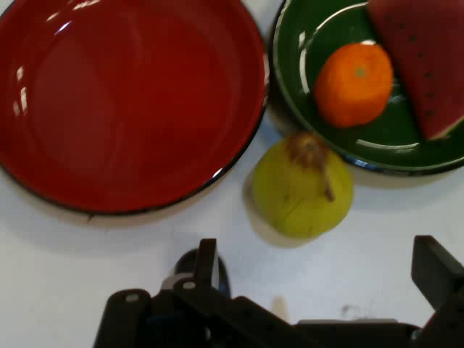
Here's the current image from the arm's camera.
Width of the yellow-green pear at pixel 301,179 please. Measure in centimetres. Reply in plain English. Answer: Measured across, the yellow-green pear at pixel 301,179 comes to 7.5 centimetres.
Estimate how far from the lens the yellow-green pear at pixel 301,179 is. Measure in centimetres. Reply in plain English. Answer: From the viewpoint of this photo, the yellow-green pear at pixel 301,179 is 29.9 centimetres away.
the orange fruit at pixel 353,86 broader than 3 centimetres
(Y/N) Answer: Y
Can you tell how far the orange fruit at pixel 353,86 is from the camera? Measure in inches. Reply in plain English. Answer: The distance from the camera to the orange fruit at pixel 353,86 is 14.1 inches.
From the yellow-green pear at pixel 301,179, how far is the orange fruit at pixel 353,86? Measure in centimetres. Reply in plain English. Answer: The segment joining the yellow-green pear at pixel 301,179 and the orange fruit at pixel 353,86 has a length of 10.7 centimetres.
